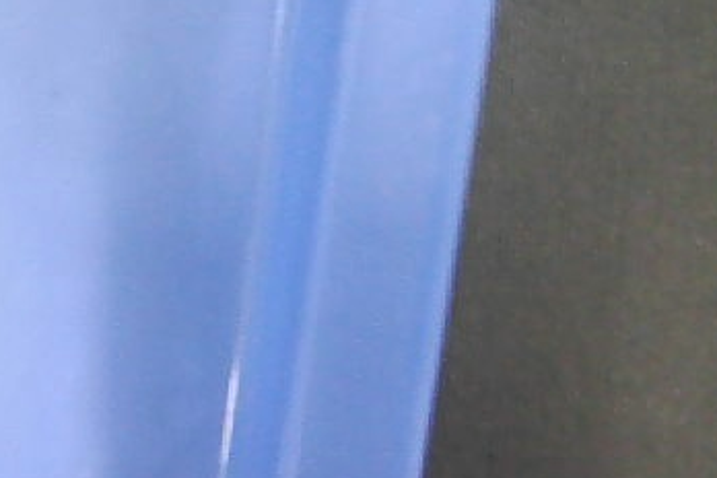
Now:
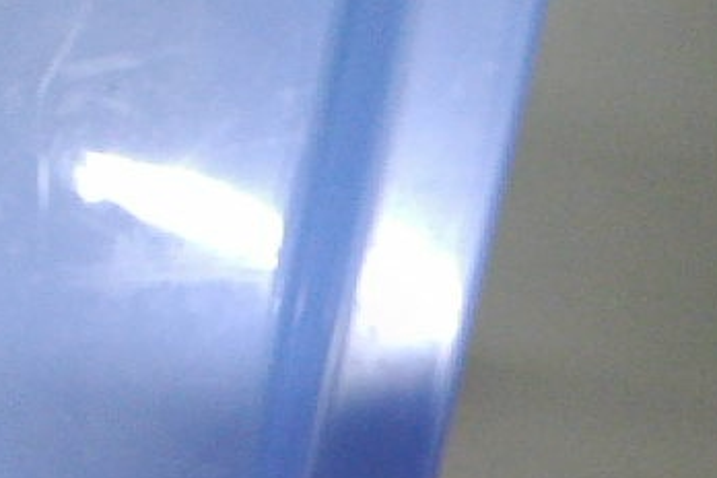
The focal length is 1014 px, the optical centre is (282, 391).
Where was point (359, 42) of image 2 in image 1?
[333, 138]
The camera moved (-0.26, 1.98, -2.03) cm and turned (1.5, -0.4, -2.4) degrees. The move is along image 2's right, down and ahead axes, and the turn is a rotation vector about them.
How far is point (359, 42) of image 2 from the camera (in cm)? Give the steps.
In image 1: (333, 138)
Lens distortion: small
With the camera's turn undone = (333, 138) rotated by (-1.5, 0.4, 2.4) degrees = (350, 168)
Parallax in y = 168 - 42 = 126 px
Pixels from centre = 168 - 391 = -223 px
Depth = (focal length * move down - pixels from centre * move ahead) / parallax = (1014 * 1.98 - (-223) * (-2.03)) / 126 = (2007.72 - 452.69) / 126 = 1555.03 / 126 = 12.3 cm
